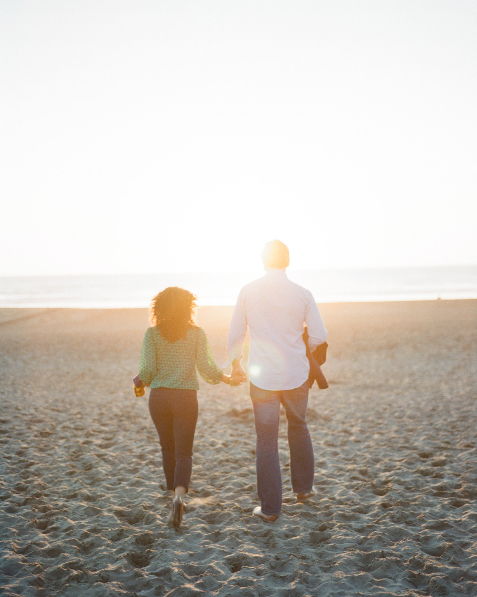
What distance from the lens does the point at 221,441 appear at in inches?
237

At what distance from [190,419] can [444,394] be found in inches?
237

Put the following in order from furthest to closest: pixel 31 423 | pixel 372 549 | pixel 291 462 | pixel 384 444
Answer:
pixel 31 423 > pixel 384 444 > pixel 291 462 > pixel 372 549

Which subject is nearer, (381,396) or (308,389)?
(308,389)

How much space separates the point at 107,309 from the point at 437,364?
18.2 m

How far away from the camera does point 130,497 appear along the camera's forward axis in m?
4.28

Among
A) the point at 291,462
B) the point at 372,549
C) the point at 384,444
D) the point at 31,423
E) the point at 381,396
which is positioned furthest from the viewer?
the point at 381,396

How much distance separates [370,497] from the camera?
418 centimetres

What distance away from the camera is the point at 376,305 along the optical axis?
23844 mm

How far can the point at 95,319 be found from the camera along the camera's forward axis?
2112cm

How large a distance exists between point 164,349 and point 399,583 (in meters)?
2.35

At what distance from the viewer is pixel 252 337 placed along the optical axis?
3.69 meters

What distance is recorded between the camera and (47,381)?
10047 millimetres

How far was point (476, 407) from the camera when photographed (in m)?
7.04

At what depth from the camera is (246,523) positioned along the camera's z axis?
12.3 ft

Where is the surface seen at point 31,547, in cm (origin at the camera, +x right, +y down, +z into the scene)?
(-157, 189, 331)

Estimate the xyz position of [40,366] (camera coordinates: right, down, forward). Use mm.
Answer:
(-5336, 1827, 11719)

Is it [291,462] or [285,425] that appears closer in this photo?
[291,462]

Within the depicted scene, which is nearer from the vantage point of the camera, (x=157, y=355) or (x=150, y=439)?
(x=157, y=355)

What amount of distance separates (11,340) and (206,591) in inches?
615

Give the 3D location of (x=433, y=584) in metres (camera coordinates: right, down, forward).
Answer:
(1.26, 1.84, 2.81)

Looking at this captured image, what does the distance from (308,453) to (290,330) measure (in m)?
1.16

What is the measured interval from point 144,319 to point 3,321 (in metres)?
6.90
